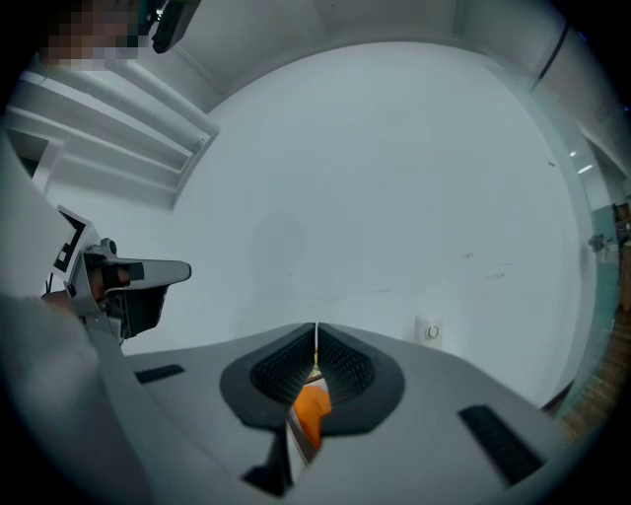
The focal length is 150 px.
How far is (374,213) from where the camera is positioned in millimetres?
395

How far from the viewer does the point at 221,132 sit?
27.75 inches

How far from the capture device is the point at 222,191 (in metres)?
0.618

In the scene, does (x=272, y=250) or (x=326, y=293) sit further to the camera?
(x=272, y=250)

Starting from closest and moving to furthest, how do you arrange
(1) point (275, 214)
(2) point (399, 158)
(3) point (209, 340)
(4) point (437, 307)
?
(4) point (437, 307), (2) point (399, 158), (1) point (275, 214), (3) point (209, 340)

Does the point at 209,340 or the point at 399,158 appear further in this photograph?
the point at 209,340

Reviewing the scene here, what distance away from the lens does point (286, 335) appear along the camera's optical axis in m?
0.084

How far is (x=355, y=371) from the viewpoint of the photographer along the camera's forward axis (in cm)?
6.5

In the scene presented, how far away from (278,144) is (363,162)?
0.367m

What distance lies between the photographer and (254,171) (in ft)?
1.838

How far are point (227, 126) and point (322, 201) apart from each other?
894 millimetres

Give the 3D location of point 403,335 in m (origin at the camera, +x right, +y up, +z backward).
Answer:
(0.237, -0.233, -0.340)

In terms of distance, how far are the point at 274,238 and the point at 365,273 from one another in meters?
0.318

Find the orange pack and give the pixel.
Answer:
(313, 409)

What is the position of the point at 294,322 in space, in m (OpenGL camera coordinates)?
(-0.073, -0.232, -0.452)

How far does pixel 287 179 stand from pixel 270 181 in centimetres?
7.5

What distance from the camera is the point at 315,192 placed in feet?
1.520

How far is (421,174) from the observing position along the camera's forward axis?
13.76 inches
